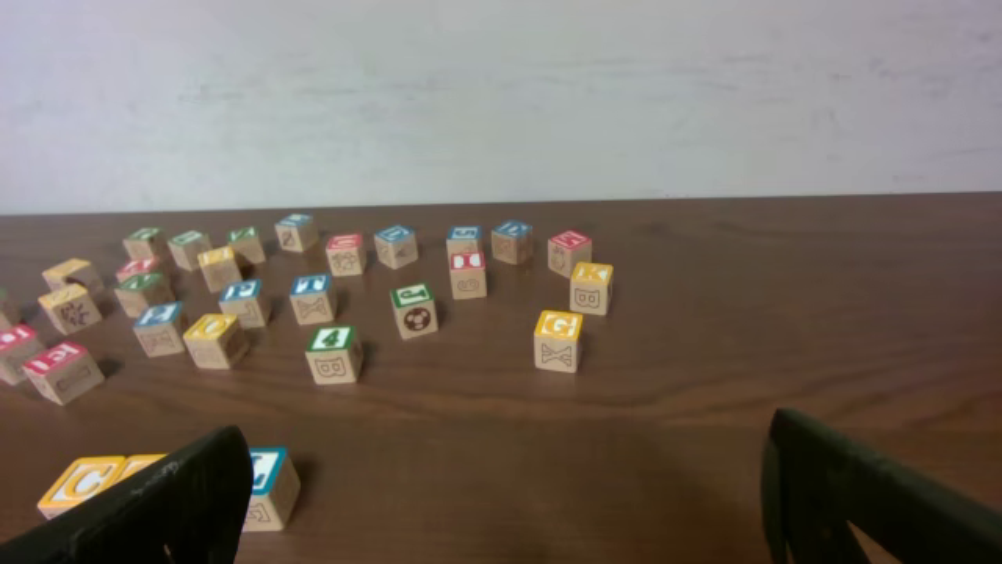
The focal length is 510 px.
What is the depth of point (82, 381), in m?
0.365
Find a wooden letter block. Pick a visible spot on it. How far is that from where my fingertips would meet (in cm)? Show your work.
Where the fingertips would meet: pixel (494, 466), depth ≈ 9.5 cm
Wooden letter block: pixel (558, 328), depth ≈ 34.7 cm
Ahead = object depth - fingertip depth = 34.7 - 9.5 = 25.2 cm
Right of the fingertips ≈ 4.3 cm
Down from the fingertips ≈ -0.2 cm
Distance = √(ahead² + right² + down²) = √(25.2² + 4.3² + (-0.2)²) = 25.6 cm
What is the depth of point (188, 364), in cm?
39.1
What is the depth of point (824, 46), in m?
0.513
